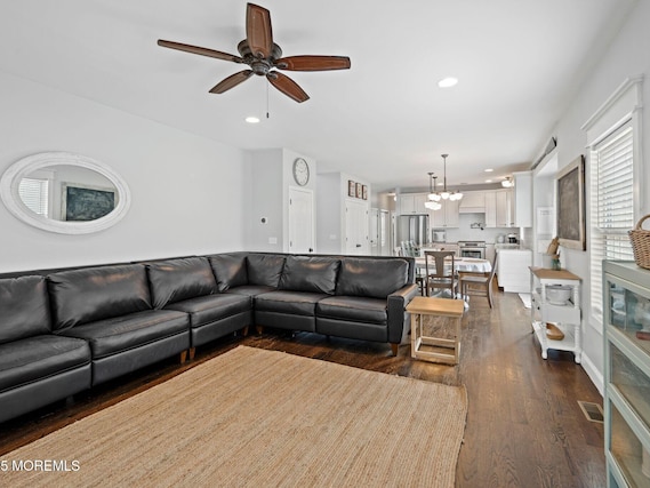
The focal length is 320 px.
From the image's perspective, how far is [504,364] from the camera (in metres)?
2.96

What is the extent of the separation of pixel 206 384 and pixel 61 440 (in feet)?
3.02

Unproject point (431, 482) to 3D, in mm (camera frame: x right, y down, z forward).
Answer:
(516, 1157, 1551)

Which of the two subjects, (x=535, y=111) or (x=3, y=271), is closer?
(x=3, y=271)

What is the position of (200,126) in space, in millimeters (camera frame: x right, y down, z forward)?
(-1630, -1542, 4265)

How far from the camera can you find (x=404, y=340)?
346 cm

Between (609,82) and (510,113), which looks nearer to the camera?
(609,82)

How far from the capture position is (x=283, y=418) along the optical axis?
214cm

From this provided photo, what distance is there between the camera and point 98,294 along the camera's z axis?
2922mm

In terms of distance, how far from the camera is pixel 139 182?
3901 mm

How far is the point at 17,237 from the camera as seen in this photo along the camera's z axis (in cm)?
291

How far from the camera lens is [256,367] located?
2950mm

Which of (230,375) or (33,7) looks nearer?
(33,7)

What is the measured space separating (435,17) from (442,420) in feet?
8.40

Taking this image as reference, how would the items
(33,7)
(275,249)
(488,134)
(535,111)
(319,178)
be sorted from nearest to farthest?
(33,7) < (535,111) < (488,134) < (275,249) < (319,178)

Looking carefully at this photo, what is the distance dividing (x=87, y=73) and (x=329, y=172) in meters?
4.83

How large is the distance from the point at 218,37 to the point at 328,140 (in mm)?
2627

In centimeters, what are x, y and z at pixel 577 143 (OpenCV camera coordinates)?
(253, -101, 318)

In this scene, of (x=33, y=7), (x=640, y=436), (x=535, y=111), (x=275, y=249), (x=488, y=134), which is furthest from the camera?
(x=275, y=249)

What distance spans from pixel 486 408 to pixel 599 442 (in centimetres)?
61

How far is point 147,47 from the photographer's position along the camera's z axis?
7.86 ft

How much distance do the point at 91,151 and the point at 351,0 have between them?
3.06 meters

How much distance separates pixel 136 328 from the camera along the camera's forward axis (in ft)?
8.90
